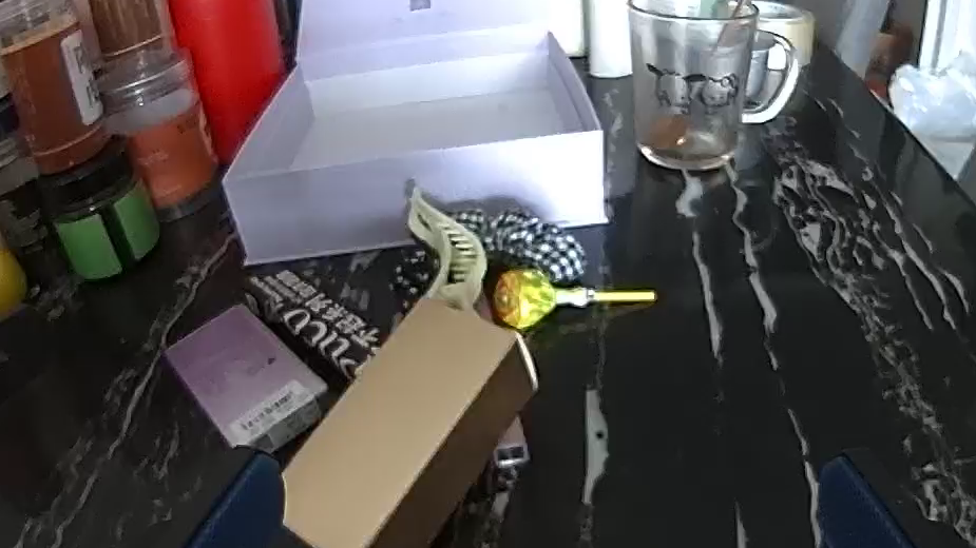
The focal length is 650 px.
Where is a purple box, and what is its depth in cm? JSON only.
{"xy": [234, 366], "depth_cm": 27.5}
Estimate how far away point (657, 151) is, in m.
0.432
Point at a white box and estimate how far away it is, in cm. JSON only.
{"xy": [427, 75], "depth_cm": 53.9}
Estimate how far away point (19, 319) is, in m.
0.122
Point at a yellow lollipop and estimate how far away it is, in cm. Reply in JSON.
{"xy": [527, 294], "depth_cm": 30.0}
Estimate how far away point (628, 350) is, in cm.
29.6
